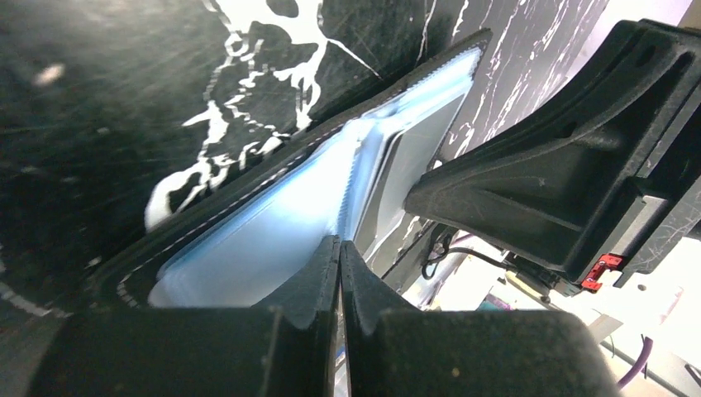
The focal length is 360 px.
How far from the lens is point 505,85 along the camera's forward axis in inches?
10.18

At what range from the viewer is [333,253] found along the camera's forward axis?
124 millimetres

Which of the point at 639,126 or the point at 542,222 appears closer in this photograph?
the point at 639,126

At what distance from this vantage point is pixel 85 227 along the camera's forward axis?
0.07 m

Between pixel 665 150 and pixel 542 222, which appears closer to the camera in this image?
pixel 665 150

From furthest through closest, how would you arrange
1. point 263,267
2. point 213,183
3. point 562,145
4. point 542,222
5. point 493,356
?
point 542,222 > point 562,145 > point 263,267 > point 213,183 > point 493,356

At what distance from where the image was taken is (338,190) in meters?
0.13

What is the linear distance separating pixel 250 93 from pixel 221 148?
14mm

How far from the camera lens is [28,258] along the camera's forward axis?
61mm

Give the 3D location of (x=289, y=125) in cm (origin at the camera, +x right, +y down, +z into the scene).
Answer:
(-1.4, -2.0, 9.6)

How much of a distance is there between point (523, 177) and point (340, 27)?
0.11 metres

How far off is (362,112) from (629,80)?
99 millimetres

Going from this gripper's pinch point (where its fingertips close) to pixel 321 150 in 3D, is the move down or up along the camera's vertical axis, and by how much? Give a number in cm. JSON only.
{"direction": "up", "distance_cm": 3.3}

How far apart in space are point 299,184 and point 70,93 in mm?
62

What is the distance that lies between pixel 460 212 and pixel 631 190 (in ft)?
0.23

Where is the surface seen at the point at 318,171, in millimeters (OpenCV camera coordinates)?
(-8, -9, 111)

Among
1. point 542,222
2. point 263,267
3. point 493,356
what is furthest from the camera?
point 542,222

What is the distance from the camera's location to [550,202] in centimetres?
16.1

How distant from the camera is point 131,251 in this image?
0.07m

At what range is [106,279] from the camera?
0.07 m

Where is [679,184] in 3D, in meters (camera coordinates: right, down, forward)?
(0.126, -0.007, 0.133)

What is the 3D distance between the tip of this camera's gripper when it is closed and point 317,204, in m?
0.03

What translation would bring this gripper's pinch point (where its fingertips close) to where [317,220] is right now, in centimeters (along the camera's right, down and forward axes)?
(-0.7, -1.1, -2.1)

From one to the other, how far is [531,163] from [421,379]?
15.1 cm

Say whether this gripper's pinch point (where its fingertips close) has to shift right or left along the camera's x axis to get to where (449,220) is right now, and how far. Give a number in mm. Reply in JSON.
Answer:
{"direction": "right", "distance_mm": 57}

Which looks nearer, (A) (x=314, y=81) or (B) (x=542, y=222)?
(A) (x=314, y=81)

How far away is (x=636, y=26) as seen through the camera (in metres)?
0.14
